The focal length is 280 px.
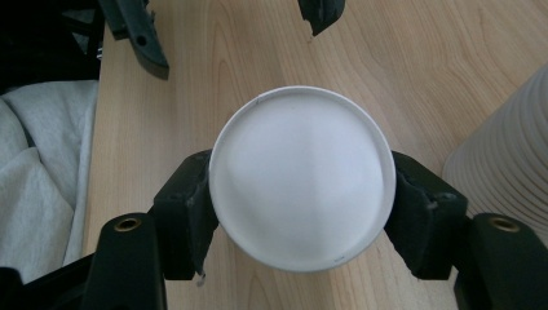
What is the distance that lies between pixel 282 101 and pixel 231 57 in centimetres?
18.5

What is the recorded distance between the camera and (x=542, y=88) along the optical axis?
0.105m

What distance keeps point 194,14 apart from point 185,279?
0.277 metres

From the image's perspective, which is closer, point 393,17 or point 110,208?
point 110,208

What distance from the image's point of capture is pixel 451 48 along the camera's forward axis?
22.2 cm

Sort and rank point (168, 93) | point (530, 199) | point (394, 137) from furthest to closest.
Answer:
point (168, 93)
point (394, 137)
point (530, 199)

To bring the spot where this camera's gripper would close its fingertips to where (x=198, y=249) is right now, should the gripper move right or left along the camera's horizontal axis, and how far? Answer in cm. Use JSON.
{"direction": "left", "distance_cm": 2.9}

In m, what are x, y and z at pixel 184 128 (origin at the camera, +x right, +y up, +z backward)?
(-0.073, 0.022, -0.231)

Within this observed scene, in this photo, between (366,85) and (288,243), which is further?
(366,85)

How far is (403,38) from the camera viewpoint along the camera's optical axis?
0.233m

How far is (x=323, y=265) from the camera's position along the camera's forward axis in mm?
80

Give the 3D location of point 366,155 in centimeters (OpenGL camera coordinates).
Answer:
(2.8, 0.0, -8.4)

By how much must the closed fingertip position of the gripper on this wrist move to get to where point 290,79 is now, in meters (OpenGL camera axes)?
(0.006, 0.072, -0.121)

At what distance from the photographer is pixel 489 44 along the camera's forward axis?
0.219 metres

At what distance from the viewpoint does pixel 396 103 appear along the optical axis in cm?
21.0

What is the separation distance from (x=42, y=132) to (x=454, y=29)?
37.1 centimetres

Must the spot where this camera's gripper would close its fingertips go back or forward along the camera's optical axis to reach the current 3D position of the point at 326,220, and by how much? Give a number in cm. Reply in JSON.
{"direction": "back", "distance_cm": 3.0}

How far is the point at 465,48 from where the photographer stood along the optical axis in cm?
22.0

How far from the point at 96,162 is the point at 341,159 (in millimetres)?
223

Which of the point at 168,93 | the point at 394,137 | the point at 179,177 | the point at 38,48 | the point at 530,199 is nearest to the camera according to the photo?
the point at 179,177

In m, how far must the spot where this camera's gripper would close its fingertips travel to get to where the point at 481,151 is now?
0.101

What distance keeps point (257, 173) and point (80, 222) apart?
7.81 inches

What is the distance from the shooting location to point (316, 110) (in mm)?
85

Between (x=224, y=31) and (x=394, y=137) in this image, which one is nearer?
(x=394, y=137)

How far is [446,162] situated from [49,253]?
285mm

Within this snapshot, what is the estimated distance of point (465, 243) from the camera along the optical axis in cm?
6.9

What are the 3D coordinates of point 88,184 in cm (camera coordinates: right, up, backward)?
(-14.9, -2.3, -22.5)
